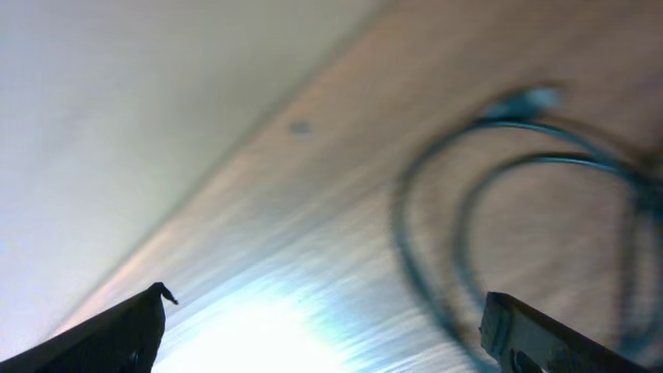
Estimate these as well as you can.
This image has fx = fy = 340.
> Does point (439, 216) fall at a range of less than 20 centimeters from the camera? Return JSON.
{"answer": false}
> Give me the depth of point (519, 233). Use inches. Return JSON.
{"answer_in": 8.3}
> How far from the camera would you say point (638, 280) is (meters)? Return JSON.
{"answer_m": 0.180}
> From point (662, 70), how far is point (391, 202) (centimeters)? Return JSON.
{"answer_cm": 17.3}
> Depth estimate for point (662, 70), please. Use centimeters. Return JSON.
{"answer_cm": 18.8}
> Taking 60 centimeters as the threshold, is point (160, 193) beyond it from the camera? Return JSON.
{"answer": false}
